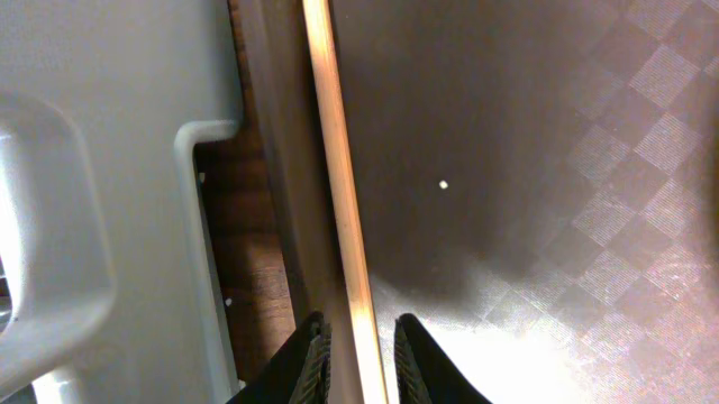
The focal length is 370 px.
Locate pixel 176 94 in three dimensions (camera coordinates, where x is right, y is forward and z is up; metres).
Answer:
(-0.039, 0.076, 0.023)

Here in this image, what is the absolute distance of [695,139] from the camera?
94 millimetres

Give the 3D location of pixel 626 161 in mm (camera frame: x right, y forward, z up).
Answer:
(70, 97, 11)

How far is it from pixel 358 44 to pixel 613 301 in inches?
4.02

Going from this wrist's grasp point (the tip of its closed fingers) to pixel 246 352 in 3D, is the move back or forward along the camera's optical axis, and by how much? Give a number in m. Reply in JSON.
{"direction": "forward", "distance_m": 0.025}

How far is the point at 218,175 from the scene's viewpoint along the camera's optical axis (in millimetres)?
113

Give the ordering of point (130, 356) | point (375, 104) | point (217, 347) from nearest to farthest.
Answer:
point (130, 356)
point (217, 347)
point (375, 104)

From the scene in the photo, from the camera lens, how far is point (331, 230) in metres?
0.107

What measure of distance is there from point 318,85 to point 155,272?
2.48 inches

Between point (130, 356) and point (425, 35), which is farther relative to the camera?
point (425, 35)

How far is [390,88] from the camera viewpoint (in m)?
0.103

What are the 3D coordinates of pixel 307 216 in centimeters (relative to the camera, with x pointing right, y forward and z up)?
(-1.5, 9.9, -0.4)

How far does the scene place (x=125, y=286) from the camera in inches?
2.44

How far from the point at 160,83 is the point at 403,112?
6.0cm

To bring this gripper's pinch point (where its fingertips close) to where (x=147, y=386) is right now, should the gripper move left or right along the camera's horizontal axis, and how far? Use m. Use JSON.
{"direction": "left", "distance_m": 0.038}

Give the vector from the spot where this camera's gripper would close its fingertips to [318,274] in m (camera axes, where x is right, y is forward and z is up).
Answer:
(-0.011, 0.005, 0.014)

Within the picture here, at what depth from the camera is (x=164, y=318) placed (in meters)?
0.069

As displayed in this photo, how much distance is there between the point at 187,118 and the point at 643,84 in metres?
0.113

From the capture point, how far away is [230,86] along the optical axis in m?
0.096

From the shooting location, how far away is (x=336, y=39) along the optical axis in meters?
0.103

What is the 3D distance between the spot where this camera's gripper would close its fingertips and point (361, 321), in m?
0.015

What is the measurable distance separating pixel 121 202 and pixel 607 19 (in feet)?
0.389

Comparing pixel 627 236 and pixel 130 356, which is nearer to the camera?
pixel 130 356

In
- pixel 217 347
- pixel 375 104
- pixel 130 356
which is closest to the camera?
pixel 130 356

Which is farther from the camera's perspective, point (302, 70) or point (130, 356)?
point (302, 70)

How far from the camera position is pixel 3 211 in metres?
0.050

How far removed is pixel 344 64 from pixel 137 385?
8.9 cm
